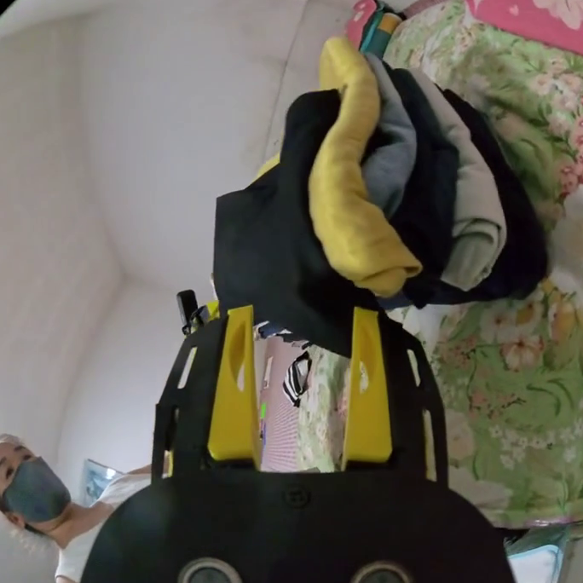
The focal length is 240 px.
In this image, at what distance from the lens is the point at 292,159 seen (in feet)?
0.37

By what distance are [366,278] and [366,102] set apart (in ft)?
0.32

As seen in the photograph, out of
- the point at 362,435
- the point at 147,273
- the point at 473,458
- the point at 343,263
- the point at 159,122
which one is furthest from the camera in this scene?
the point at 147,273

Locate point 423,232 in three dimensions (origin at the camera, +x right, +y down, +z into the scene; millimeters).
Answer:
(56, -26, 92)

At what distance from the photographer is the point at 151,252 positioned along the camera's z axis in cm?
179.1

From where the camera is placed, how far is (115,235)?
168.1 centimetres

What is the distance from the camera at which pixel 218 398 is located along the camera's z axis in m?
0.07

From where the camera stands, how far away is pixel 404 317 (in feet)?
0.89

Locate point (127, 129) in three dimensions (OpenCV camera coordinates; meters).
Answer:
(-0.937, -0.930, 1.013)

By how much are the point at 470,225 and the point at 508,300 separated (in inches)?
3.64

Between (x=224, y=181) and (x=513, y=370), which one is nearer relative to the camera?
(x=513, y=370)

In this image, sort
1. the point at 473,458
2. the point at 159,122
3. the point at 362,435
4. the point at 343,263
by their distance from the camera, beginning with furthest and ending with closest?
the point at 159,122 → the point at 473,458 → the point at 343,263 → the point at 362,435

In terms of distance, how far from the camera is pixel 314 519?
0.04m

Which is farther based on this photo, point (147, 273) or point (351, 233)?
point (147, 273)

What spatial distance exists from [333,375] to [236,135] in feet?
3.83

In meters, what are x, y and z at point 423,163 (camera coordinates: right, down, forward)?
(0.064, -0.064, 0.099)

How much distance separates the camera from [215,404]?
0.07 metres

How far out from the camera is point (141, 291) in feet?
6.83

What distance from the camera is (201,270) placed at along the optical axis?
1863 mm

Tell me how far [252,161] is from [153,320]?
63.09 inches

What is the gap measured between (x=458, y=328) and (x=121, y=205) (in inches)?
77.91

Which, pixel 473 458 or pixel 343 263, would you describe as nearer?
pixel 343 263

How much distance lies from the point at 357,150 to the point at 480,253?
74 millimetres
